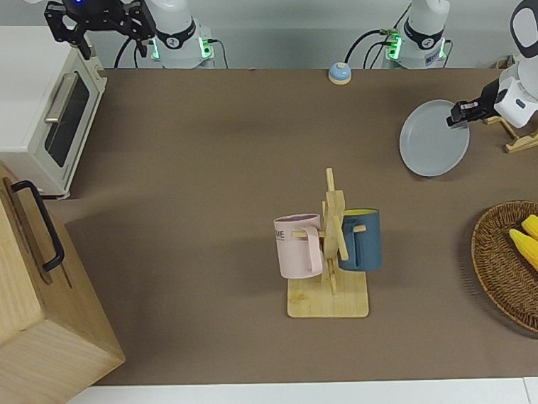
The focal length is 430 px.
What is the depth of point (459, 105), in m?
0.915
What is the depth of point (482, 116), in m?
0.956
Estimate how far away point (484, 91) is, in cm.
89.1
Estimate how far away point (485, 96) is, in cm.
88.6
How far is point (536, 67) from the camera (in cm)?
77.2
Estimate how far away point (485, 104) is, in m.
0.886
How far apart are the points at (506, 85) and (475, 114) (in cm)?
12.3
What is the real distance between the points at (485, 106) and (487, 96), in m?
0.022
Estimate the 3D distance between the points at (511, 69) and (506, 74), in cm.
1.3
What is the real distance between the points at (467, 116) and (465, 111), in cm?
4.5
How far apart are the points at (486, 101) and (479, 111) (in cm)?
4.4
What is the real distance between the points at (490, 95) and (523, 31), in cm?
14.3
